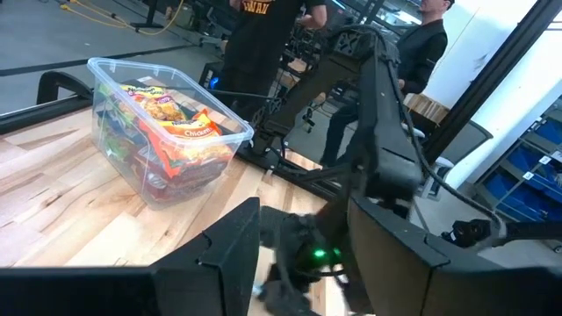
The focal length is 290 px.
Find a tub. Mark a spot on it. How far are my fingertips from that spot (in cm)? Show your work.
Where the fingertips would meet: pixel (309, 210), depth ≈ 11.0 cm
Tub: pixel (167, 140), depth ≈ 37.8 cm
Ahead = object depth - fingertip depth = 37.8 - 11.0 = 26.8 cm
Right of the fingertips ≈ -16.4 cm
Down from the fingertips ≈ -4.7 cm
Total distance = sqrt(ahead^2 + right^2 + down^2) = sqrt(26.8^2 + (-16.4)^2 + (-4.7)^2) = 31.8 cm
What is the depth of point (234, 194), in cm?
59.5
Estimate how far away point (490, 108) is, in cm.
357.4
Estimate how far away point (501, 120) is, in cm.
358.7
